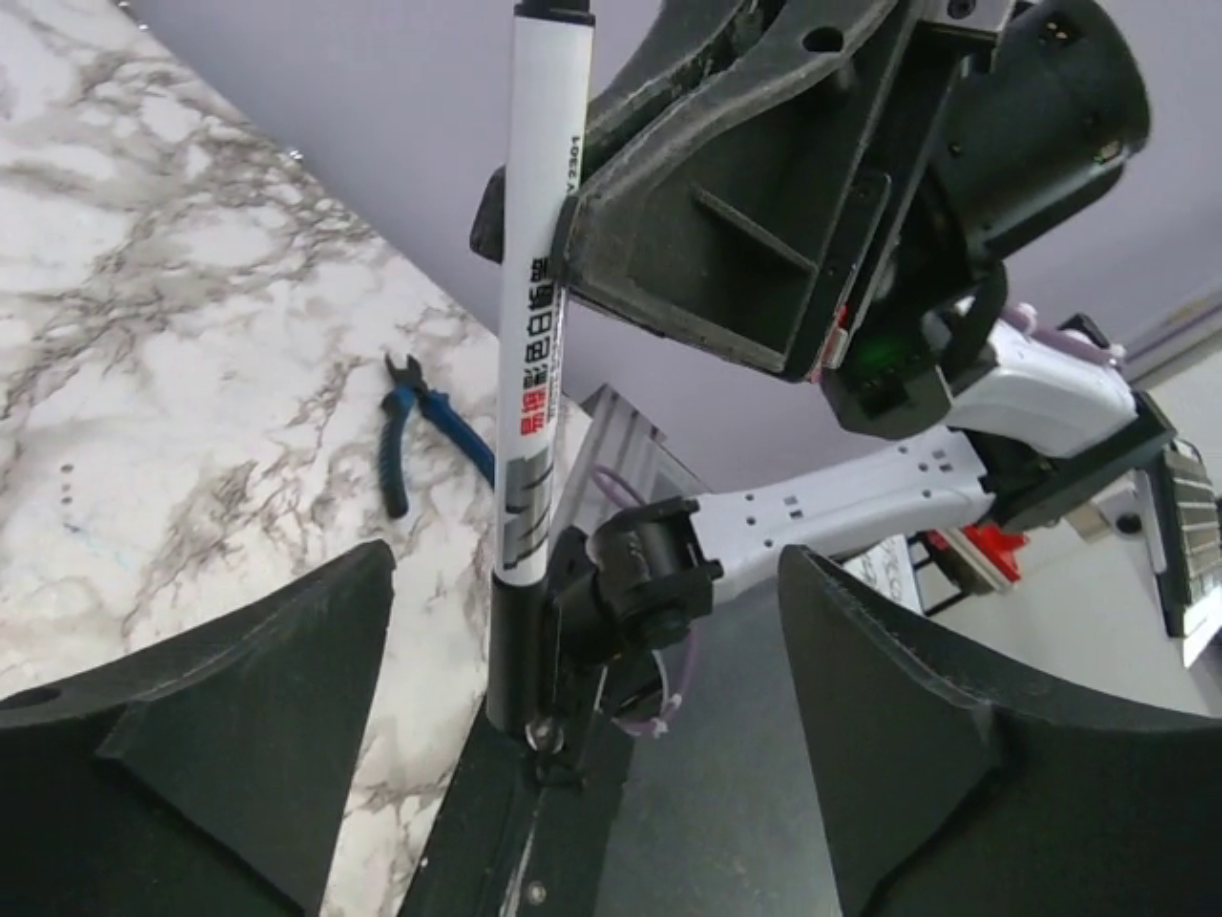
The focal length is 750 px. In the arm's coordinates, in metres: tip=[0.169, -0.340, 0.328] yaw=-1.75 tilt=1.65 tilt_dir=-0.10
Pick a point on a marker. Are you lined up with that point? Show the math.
Marker: pixel (554, 29)
Going straight down, the gripper lands: below the image
Offset right in the image ≈ -0.060 m
Offset up in the image ≈ 0.010 m
Image right, in the arm's axes = (cos(yaw), sin(yaw)) = (cos(-1.75), sin(-1.75)) = (-0.178, -0.984)
Image up, in the arm's axes = (-sin(yaw), cos(yaw)) = (0.984, -0.178)
Move = offset right × image right + offset up × image up = -0.060 × (-0.178, -0.984) + 0.010 × (0.984, -0.178) = (0.021, 0.057) m
Goal = tip + move = (0.169, -0.340) + (0.021, 0.057) = (0.190, -0.283) m
Length of the move = √(0.021² + 0.057²) = 0.061 m
Lined up (within 0.02 m)? 0.061 ≥ 0.02, so no
